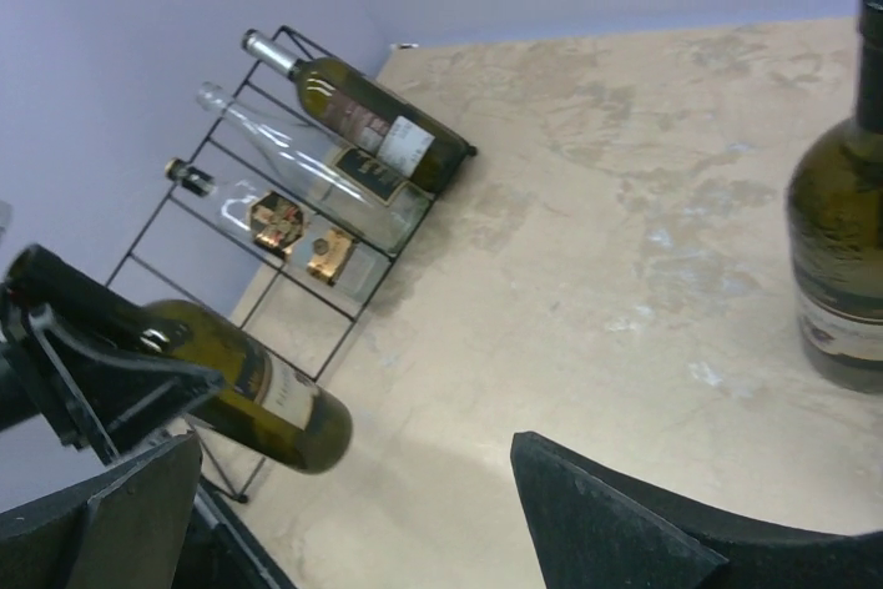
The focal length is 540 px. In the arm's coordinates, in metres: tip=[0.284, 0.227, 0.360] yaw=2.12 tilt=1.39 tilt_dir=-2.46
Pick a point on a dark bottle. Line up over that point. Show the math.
Dark bottle: at (837, 181)
Going straight down, the gripper lands at: (654, 584)
Error right in the image: about 0.156 m
Error up in the image: about 0.118 m
Image right, in the arm's axes = (cos(yaw), sin(yaw)) = (cos(2.12), sin(2.12)) = (-0.522, 0.853)
Image up, in the arm's axes = (-sin(yaw), cos(yaw)) = (-0.853, -0.522)
Move = error right * image right + error up * image up = 0.156 * (-0.522, 0.853) + 0.118 * (-0.853, -0.522) = (-0.182, 0.071) m
Target = tip + move = (0.284, 0.227) + (-0.182, 0.071) = (0.102, 0.298) m
Length of the move = sqrt((-0.182)^2 + 0.071^2) = 0.195 m
Already lined up (within 0.02 m)? 0.195 >= 0.02, so no
